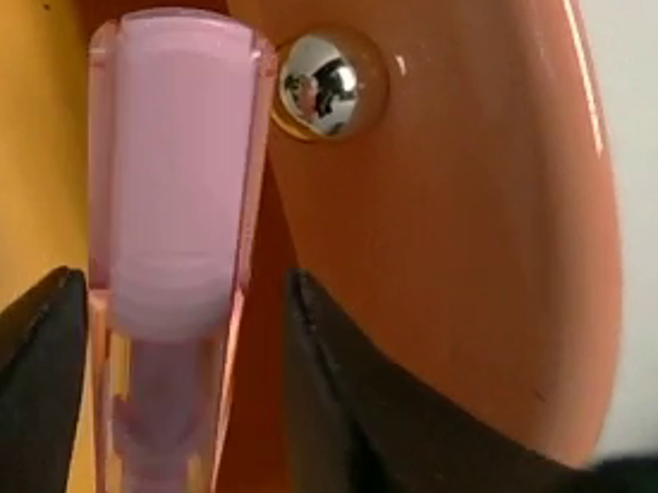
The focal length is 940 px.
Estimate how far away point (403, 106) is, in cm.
17.0
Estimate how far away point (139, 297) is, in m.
0.144
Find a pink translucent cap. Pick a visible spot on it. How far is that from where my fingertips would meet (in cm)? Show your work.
Where the fingertips would meet: pixel (181, 290), depth ≈ 14.9 cm
Pink translucent cap: pixel (180, 77), depth ≈ 13.1 cm
Forward = object depth - fingertip depth = 13.1 - 14.9 = -1.8 cm
Right of the fingertips ≈ 0.1 cm
Down from the fingertips ≈ -3.2 cm
Total distance = √(forward² + right² + down²) = √((-1.8)² + 0.1² + (-3.2)²) = 3.7 cm
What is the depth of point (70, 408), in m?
0.132
